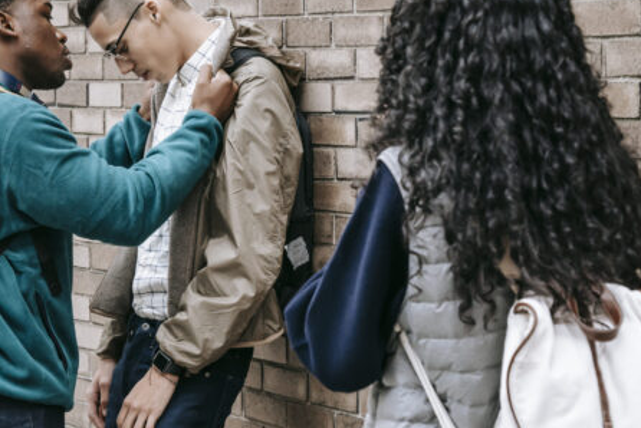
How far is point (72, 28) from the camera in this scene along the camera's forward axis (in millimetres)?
3917

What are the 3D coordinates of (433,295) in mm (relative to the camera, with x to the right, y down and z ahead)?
(203, 146, 1914)

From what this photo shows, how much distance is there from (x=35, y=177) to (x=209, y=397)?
80 cm

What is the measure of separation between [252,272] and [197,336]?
220 mm

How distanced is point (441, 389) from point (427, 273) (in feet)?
0.72

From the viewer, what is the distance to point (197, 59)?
2990mm

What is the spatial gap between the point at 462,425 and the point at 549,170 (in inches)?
19.4

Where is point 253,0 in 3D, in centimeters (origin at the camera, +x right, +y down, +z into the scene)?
(-21, -68, 336)

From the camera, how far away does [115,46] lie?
3056 millimetres

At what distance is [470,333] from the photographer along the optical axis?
1925mm

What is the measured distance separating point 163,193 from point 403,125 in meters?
0.98

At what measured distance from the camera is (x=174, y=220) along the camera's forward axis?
2913 mm

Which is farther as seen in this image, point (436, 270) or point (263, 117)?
point (263, 117)

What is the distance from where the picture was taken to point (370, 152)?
199cm

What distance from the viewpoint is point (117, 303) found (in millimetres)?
3169

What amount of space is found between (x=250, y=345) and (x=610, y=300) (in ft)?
4.29

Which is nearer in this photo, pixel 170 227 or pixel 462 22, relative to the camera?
pixel 462 22

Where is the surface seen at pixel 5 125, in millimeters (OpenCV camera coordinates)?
(-758, -212, 2519)

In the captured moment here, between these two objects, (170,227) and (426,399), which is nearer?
(426,399)

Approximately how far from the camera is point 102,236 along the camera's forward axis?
2632 mm

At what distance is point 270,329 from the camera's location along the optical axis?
9.59 feet
